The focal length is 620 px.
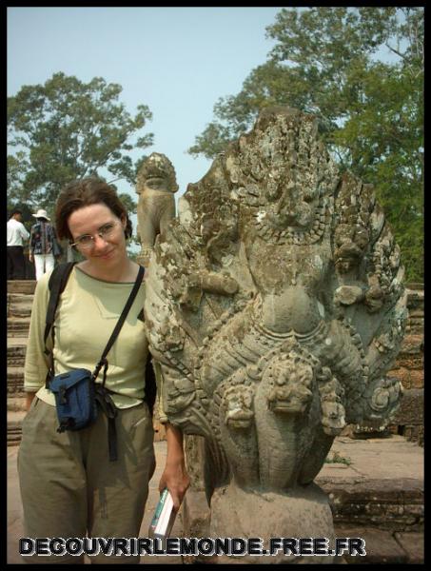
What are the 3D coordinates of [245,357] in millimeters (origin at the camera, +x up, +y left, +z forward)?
(-236, -100, 2035)

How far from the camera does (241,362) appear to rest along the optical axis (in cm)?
204

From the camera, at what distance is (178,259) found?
218 centimetres

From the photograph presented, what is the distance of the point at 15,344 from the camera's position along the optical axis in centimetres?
635

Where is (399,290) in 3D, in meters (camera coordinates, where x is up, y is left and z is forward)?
(-0.02, -0.66, 2.22)

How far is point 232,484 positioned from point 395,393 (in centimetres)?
67

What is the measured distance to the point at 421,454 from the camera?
465cm

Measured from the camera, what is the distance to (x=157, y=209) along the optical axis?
758cm

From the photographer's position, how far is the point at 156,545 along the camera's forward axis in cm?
202

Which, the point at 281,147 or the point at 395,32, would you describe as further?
the point at 395,32

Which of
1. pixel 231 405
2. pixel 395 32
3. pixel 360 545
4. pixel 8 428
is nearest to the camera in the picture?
pixel 231 405

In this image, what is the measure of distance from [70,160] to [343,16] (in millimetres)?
11513

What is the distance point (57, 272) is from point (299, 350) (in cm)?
86

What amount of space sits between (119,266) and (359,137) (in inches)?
562

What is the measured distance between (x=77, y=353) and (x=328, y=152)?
111 cm

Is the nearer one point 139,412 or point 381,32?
point 139,412

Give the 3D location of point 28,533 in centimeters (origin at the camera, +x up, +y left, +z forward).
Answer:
(-81, 61, 203)

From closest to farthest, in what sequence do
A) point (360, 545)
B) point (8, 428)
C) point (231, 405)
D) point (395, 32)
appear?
point (231, 405), point (360, 545), point (8, 428), point (395, 32)

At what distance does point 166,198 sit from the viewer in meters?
7.62

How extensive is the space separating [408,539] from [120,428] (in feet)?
5.74

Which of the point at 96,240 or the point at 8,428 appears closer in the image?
the point at 96,240

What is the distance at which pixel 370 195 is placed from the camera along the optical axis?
2234mm

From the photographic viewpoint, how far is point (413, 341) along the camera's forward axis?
5664 millimetres
